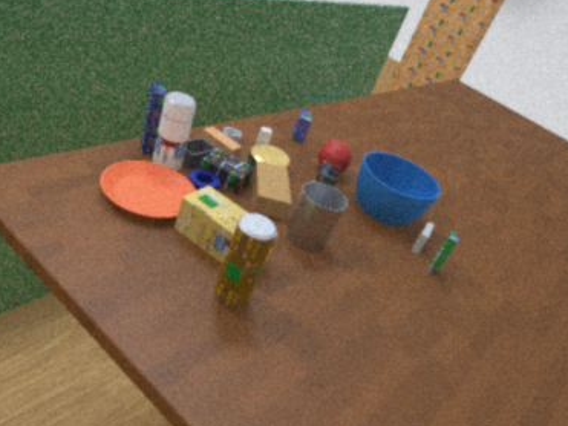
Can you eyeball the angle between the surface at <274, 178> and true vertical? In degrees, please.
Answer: 90
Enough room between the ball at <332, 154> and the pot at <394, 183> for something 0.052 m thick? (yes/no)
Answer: No
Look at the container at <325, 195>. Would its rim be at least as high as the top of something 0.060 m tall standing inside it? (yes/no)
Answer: Yes
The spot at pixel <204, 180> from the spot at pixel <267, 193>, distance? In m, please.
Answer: 0.123
